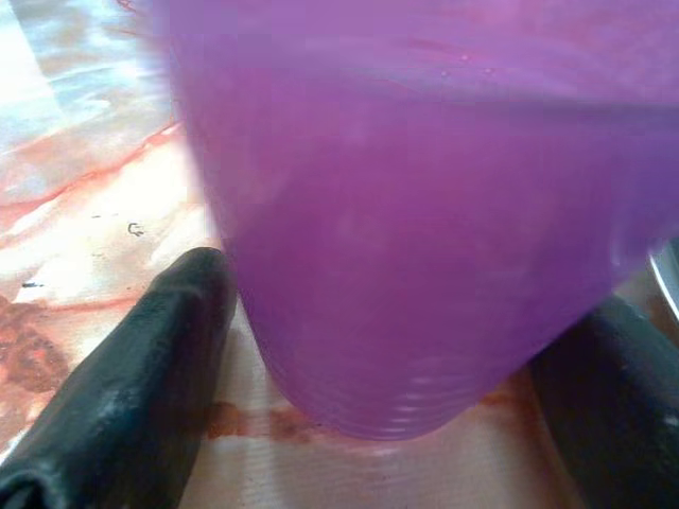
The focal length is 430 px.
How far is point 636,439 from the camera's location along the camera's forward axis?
59mm

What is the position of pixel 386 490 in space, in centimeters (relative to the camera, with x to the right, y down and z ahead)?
(0.8, 4.6, 8.3)

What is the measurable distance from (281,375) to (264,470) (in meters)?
0.019

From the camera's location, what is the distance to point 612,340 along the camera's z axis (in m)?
0.065

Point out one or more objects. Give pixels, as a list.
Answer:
- cup [414, 234]

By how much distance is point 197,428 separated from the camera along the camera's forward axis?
7.3cm

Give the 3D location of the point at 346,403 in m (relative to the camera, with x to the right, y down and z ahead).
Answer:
(0.000, 0.029, 0.083)

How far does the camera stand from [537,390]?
7.8cm

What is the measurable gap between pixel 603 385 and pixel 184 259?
7.8 centimetres

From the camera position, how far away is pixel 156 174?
0.160 meters

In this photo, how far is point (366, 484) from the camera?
84 millimetres

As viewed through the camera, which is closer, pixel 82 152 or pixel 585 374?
pixel 585 374

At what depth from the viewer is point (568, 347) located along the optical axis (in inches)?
2.89

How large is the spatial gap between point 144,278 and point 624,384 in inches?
4.59

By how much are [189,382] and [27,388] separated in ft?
0.189

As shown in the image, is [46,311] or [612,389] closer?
[612,389]

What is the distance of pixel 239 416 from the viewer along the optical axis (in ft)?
0.306

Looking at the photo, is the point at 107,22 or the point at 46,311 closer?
the point at 46,311
